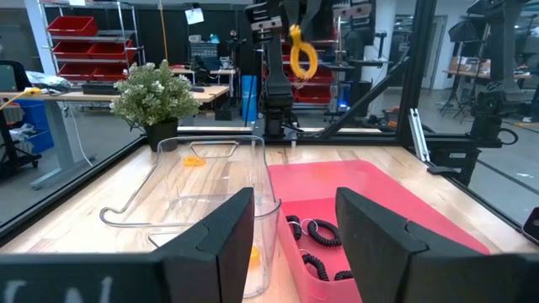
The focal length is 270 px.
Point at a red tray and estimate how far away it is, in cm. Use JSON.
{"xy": [68, 25], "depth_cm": 347.7}
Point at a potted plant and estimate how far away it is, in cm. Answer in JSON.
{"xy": [156, 101], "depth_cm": 62.0}
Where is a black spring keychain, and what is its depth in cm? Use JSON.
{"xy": [328, 242], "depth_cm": 36.2}
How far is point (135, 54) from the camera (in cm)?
355.7
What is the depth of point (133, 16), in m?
3.466
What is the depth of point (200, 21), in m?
3.504
